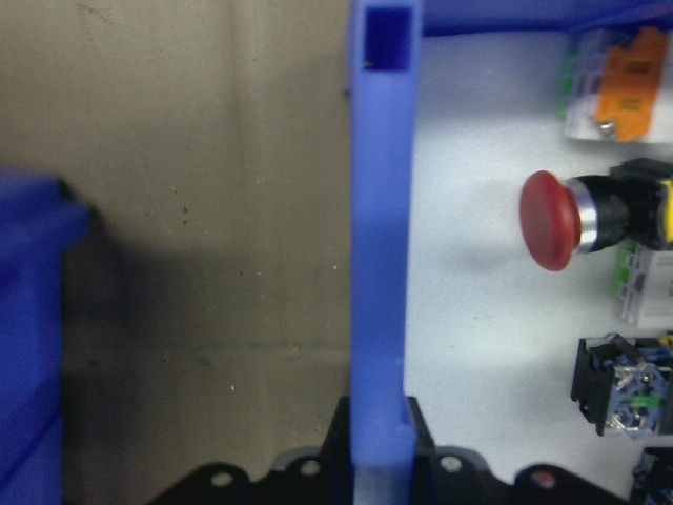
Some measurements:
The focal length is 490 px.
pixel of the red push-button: column 549, row 221
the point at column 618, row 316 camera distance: 10 inches
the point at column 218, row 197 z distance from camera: 9 inches
